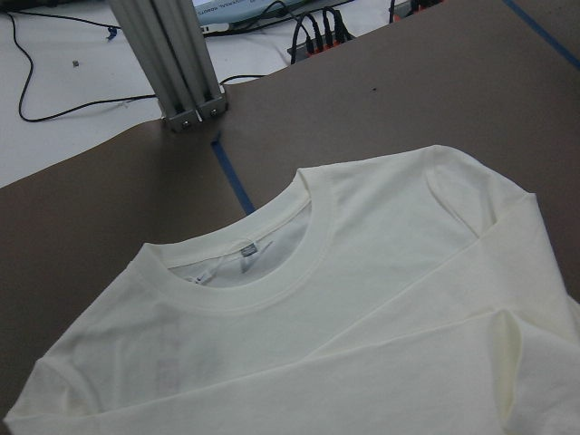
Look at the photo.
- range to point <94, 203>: 425 millimetres
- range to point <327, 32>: 593 millimetres
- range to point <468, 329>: 350 millimetres
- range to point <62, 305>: 382 millimetres
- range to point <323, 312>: 364 millimetres
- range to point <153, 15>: 339 millimetres
